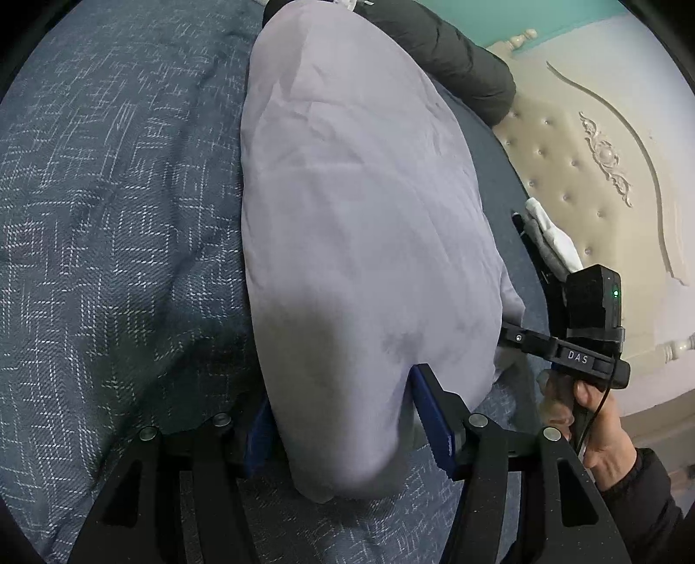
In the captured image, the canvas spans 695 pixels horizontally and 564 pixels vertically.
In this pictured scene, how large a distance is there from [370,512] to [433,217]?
0.164 m

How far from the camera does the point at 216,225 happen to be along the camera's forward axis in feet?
0.357

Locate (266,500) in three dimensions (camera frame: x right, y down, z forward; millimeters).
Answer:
(-34, 86, 87)

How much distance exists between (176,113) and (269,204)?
0.087 metres

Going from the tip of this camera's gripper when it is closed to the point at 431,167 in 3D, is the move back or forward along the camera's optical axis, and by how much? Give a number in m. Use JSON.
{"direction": "forward", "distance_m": 0.027}

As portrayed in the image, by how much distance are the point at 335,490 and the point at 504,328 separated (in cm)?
16.9

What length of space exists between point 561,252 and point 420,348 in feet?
1.576

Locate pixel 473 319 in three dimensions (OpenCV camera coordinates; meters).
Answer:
(0.074, 0.013, 0.148)

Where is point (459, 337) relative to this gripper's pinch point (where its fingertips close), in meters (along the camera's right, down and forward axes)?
(0.063, -0.013, 0.011)

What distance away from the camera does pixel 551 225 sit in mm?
429

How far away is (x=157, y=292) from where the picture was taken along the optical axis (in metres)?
0.084

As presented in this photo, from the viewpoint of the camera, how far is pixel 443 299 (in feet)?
0.435

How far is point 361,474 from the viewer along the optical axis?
90 mm

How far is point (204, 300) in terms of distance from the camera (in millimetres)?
99

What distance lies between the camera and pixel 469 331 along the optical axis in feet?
0.479

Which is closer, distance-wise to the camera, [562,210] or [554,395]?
[554,395]

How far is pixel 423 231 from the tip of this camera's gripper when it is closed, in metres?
0.079

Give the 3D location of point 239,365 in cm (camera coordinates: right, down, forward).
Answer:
(-4.4, 2.8, 10.2)

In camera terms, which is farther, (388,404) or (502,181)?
(502,181)

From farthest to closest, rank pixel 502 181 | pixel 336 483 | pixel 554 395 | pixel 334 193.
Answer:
1. pixel 502 181
2. pixel 554 395
3. pixel 334 193
4. pixel 336 483

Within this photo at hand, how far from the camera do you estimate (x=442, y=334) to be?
132mm

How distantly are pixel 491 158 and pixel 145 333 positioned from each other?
0.824 metres

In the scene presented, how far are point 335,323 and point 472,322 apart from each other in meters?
0.093

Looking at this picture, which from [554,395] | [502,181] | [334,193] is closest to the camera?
[334,193]

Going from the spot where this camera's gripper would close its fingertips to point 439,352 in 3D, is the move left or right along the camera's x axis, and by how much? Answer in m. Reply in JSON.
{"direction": "right", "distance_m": 0.047}

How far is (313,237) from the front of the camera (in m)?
0.102

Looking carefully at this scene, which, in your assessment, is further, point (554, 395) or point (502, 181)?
point (502, 181)
